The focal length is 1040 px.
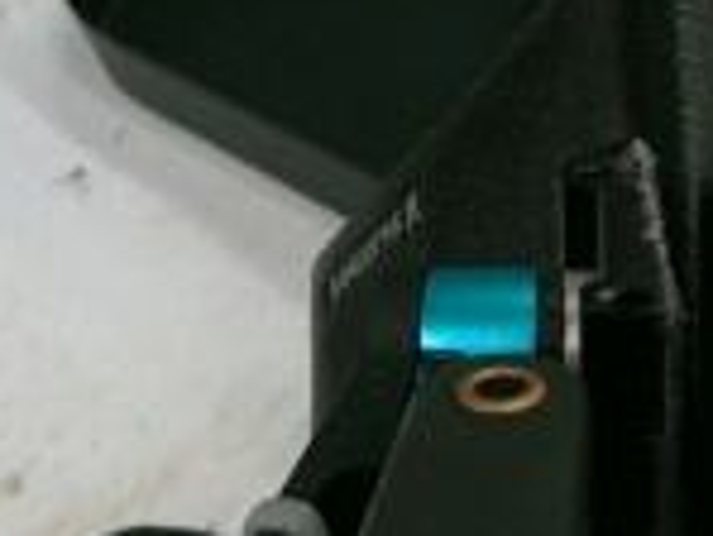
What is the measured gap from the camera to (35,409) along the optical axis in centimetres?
29.4

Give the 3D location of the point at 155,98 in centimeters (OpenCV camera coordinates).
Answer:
(-6.1, -5.5, 36.0)

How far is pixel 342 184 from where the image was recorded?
299 mm

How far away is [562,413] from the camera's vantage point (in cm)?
7.3

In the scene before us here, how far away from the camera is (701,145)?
10.7cm

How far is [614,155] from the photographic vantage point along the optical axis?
10.6 cm

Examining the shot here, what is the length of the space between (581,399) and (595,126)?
0.060 m

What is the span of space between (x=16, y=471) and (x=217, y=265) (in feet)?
0.243

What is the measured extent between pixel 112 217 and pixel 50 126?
0.191 feet

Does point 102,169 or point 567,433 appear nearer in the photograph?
point 567,433

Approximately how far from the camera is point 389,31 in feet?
1.210

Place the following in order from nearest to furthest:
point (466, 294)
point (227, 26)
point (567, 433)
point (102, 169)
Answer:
point (567, 433), point (466, 294), point (102, 169), point (227, 26)

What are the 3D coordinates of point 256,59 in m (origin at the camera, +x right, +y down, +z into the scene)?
(-0.032, -0.071, 0.375)

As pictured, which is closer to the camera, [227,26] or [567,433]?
[567,433]

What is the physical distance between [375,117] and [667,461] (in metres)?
0.262

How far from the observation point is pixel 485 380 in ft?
0.258

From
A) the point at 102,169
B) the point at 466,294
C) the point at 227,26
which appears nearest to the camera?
the point at 466,294

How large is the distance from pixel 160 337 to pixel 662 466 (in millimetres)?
228

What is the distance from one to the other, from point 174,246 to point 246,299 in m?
0.034

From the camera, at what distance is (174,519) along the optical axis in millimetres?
259

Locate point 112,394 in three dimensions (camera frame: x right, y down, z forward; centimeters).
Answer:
(-6.0, 3.3, 29.0)

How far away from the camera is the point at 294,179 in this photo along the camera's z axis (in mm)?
319
